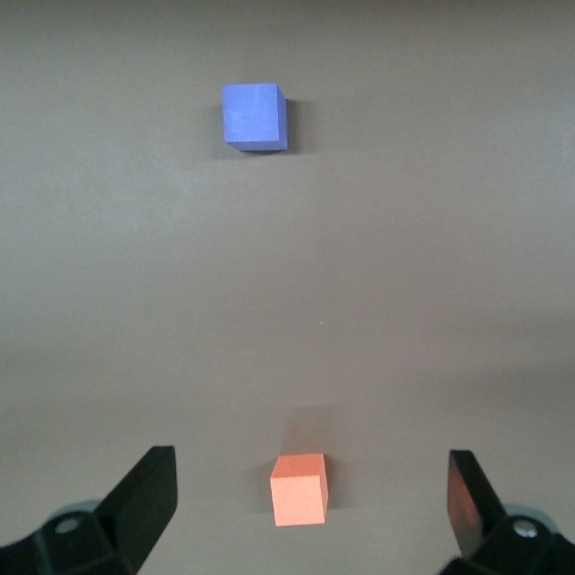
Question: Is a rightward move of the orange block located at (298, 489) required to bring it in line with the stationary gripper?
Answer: yes

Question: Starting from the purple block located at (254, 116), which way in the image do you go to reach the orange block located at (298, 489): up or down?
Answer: down

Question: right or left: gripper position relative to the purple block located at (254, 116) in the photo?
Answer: right

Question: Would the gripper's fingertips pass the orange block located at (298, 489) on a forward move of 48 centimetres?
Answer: yes

